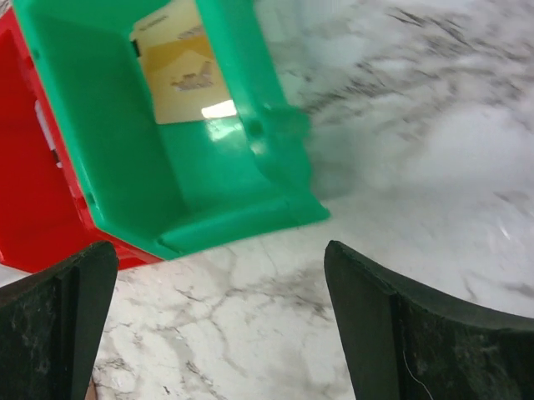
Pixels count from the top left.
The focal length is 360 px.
forward distance from fingertips along the approach axis to the tan credit card (millimeters): 154
side shift to align with the tan credit card (millimeters): 32 to the left
